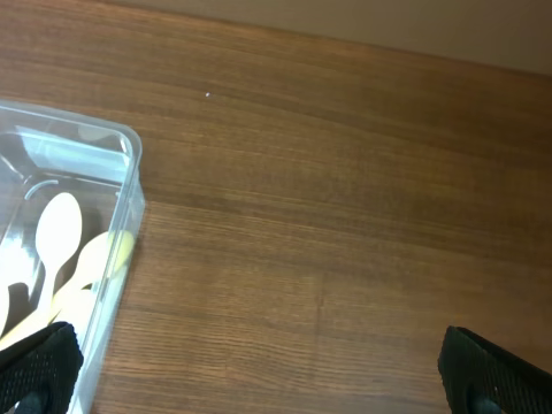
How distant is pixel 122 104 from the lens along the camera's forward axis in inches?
14.92

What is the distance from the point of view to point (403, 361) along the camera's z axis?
13.39 inches

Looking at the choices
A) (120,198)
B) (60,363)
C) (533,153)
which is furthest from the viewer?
(533,153)

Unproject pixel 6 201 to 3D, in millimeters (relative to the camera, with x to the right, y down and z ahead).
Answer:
(-240, -5, 319)

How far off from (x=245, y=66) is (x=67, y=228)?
0.256 meters

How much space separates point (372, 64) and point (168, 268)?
1.098 feet

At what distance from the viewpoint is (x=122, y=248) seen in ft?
1.036

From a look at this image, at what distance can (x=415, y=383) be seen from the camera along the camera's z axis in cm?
33.5

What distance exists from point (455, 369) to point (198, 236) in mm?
281

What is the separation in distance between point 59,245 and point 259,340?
188 mm

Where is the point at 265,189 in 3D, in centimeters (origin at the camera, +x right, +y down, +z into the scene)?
(-1.1, -1.8, 37.4)

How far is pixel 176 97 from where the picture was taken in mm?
393

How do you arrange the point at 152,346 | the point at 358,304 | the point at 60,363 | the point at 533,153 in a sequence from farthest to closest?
the point at 533,153 > the point at 358,304 > the point at 152,346 > the point at 60,363

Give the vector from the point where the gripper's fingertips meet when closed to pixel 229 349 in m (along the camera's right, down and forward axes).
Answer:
(-0.035, 0.087, 0.223)

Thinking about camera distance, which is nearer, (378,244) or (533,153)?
(378,244)

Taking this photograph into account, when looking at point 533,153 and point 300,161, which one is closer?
point 300,161

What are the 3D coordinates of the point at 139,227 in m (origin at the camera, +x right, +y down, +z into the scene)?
(-0.126, 0.019, 0.339)

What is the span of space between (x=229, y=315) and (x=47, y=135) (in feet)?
0.682

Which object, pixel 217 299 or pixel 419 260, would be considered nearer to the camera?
pixel 217 299

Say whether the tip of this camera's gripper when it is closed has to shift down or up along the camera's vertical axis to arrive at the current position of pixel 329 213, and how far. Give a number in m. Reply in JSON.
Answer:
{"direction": "up", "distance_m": 0.028}

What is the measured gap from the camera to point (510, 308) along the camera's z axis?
0.377 m

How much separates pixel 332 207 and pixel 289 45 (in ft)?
0.680

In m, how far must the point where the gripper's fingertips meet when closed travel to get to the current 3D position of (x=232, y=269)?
0.250

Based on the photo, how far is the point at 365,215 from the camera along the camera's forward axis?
15.11 inches

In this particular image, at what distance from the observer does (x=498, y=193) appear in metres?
0.422

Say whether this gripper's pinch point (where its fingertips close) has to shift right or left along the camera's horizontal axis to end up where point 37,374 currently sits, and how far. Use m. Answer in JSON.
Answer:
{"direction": "left", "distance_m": 0.046}

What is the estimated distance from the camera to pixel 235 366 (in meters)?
0.314
